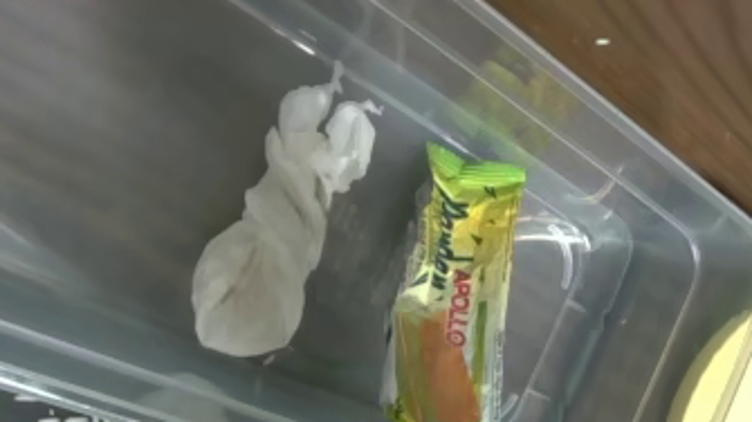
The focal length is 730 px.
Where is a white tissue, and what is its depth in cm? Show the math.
Position in the image: (261, 257)
Opposite edges: (223, 351), (338, 85)
Size in the image = sqrt((338 - 223)**2 + (351 - 85)**2) = 290 px
Physical size ~ 10.2 cm
Depth = focal length * physical size / size in the image = 730 * 10.2 / 290 = 25.7 cm
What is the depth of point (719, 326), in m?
0.278
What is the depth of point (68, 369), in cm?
22.8
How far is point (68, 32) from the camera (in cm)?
23.3
